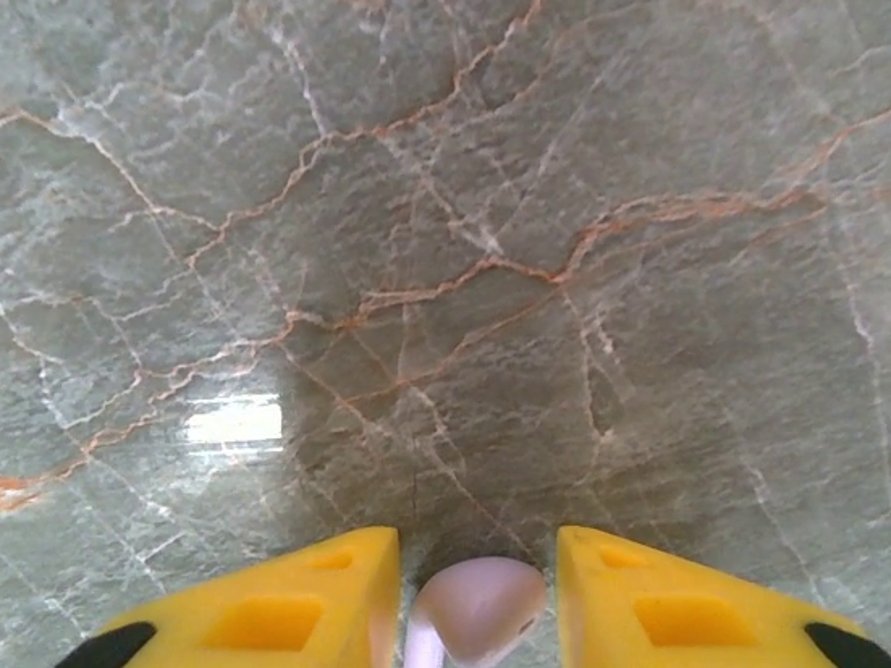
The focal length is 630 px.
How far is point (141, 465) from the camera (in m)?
0.088
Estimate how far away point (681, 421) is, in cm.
8.2
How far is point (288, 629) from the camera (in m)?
0.071
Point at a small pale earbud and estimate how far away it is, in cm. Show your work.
Position in the image: (474, 612)
Edges: (433, 576), (491, 666)
Size in pixels = √((491 - 433)² + (666 - 576)²) = 107 px
Actual size ≈ 1.4 cm
Distance = focal length · actual size / size in pixels = 630 · 1.4 / 107 = 8.2 cm
